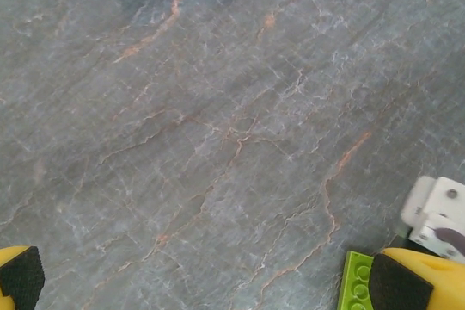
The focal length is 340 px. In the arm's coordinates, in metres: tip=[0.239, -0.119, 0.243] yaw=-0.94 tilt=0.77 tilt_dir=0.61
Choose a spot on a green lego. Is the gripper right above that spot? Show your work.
Green lego: pixel (358, 292)
Spot straight below the gripper: (204, 253)
Error right in the image ≈ 0.137 m
Error up in the image ≈ -0.033 m
Image right, in the arm's axes = (cos(yaw), sin(yaw)) = (cos(-0.94), sin(-0.94)) = (0.590, -0.808)
Image up, in the arm's axes = (-sin(yaw), cos(yaw)) = (0.808, 0.590)
Move = error right × image right + error up × image up = 0.137 × (0.590, -0.808) + (-0.033) × (0.808, 0.590) = (0.054, -0.130) m
New position = tip + move = (0.239, -0.119) + (0.054, -0.130) = (0.293, -0.249) m
Distance to move = √(0.054² + (-0.130)²) = 0.141 m
Lined up (within 0.02 m)? 0.141 ≥ 0.02, so no
